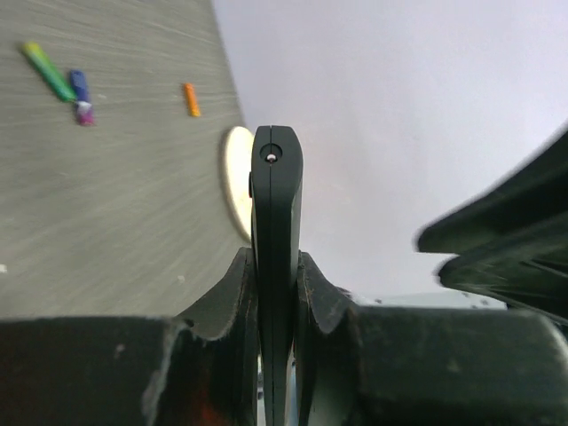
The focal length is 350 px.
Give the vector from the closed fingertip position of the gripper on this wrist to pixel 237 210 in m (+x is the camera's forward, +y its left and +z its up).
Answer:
(0.377, 0.068, 0.024)

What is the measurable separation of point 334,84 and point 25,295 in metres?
0.586

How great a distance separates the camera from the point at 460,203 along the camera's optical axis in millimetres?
692

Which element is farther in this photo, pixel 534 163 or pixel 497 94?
pixel 497 94

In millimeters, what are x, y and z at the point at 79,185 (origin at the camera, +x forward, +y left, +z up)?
(267, 159, 22)

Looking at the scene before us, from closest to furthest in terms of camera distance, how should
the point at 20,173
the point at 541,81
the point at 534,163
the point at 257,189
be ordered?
the point at 257,189 → the point at 534,163 → the point at 20,173 → the point at 541,81

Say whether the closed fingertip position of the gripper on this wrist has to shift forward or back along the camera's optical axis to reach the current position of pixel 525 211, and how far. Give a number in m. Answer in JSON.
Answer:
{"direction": "forward", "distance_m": 0.026}

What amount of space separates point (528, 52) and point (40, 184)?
717mm

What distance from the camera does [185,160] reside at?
42.9 centimetres

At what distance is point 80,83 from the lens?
274 millimetres

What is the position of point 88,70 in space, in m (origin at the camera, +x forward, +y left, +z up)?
(0.296, 0.169, 0.124)

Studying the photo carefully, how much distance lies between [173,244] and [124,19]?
239mm

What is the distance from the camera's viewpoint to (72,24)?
287 mm

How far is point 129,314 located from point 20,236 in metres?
0.110

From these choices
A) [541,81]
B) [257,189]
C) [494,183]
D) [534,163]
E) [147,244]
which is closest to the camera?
[257,189]

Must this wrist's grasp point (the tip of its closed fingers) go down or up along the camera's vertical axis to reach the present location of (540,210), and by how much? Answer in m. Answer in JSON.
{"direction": "up", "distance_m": 0.020}

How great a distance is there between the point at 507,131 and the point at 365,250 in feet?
1.152

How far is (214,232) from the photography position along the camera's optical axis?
46.9 centimetres

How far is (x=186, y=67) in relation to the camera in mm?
473

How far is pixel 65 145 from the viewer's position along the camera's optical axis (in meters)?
0.261

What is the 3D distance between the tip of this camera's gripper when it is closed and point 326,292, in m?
0.056

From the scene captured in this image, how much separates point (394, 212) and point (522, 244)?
587 millimetres

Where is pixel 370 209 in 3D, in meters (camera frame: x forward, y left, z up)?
(0.728, -0.179, 0.011)

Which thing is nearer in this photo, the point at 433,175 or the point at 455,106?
the point at 455,106

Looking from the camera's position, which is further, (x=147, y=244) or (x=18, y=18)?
(x=147, y=244)

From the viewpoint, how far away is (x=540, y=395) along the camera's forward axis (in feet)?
0.100

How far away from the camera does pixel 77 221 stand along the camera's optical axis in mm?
259
